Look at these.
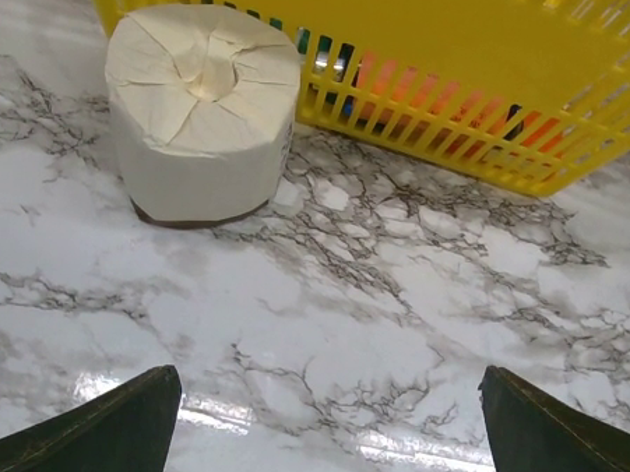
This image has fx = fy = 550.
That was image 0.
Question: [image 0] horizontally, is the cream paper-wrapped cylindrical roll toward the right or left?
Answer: left

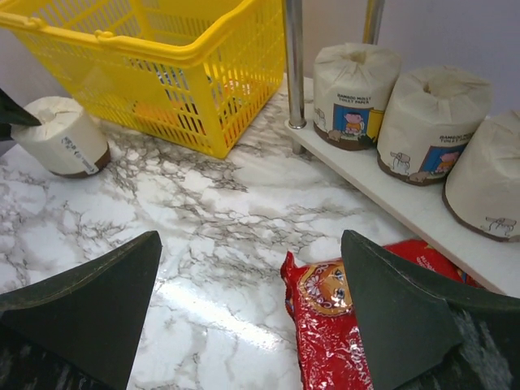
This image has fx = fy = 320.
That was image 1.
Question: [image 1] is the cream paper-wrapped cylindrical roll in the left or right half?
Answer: right

